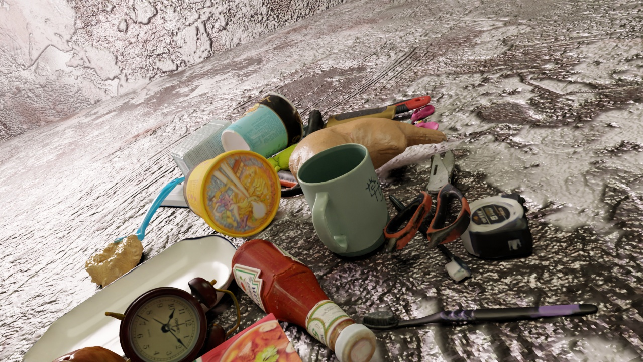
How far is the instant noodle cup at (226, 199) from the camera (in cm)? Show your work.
Edges: (183, 194), (281, 194)
True size across the line of sight ≈ 14.0 cm
Size in pixels = 281 - 183 = 98 px
Focal length ≈ 460 px
Distance from the camera = focal length · true size / size in pixels = 460 · 14.0 / 98 = 65.7 cm
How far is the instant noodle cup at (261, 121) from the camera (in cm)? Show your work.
Edges: (225, 151), (287, 98)
True size across the line of sight ≈ 14.5 cm
Size in pixels = √((287 - 225)² + (151 - 98)²) = 82 px
Distance from the camera = focal length · true size / size in pixels = 460 · 14.5 / 82 = 81.3 cm
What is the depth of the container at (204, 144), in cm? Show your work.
Edges: (173, 159), (231, 123)
True size across the line of sight ≈ 12.8 cm
Size in pixels = √((231 - 173)² + (159 - 123)²) = 68 px
Distance from the camera = focal length · true size / size in pixels = 460 · 12.8 / 68 = 86.6 cm
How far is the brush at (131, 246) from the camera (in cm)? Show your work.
Edges: (87, 272), (184, 178)
True size across the line of sight ≈ 21.6 cm
Size in pixels = √((184 - 87)² + (272 - 178)²) = 135 px
Distance from the camera = focal length · true size / size in pixels = 460 · 21.6 / 135 = 73.6 cm
